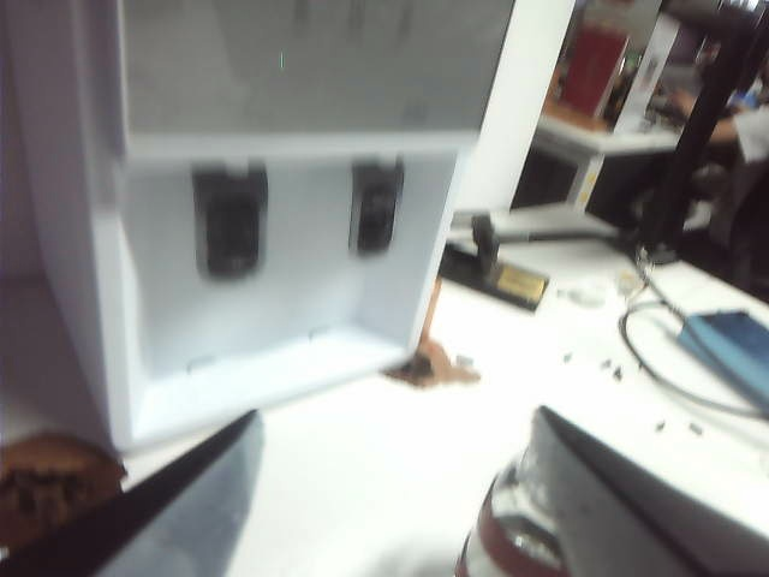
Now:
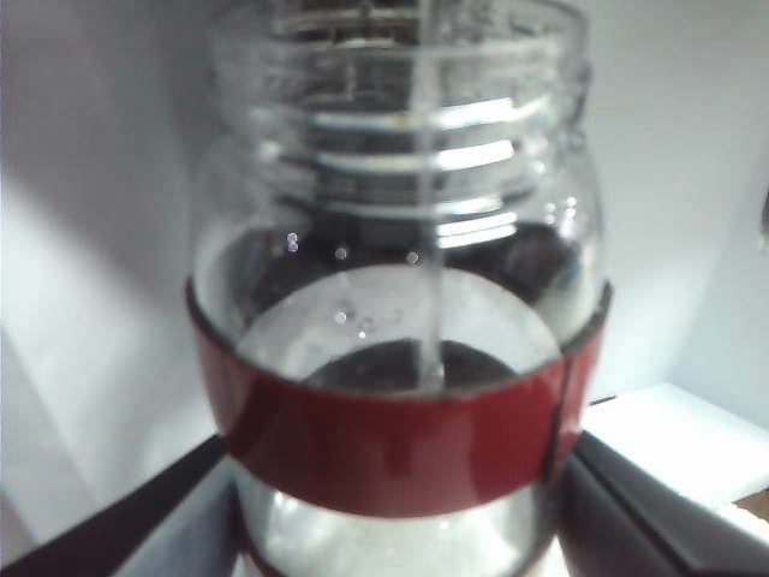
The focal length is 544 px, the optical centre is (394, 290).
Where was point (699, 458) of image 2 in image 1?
[347, 357]
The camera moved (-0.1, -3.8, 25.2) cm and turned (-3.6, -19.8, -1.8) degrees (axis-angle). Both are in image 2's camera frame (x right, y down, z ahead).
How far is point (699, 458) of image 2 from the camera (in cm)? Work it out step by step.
Match in image 1: (347, 357)
Lens distortion: small
Without the rotation = (347, 357) rotated by (3.6, 19.8, 1.8) degrees = (536, 325)
Shift in x = 536 - 699 = -163 px
Pixels from centre = 536 - 394 = 142 px
Depth = (focal length × move right - pixels from centre × move ahead) / shift = (544 × (-0.1) - 142 × 25.2) / (-163) = (-54.4 - 3578.4) / (-163) = -3632.8 / (-163) = 22.3 cm
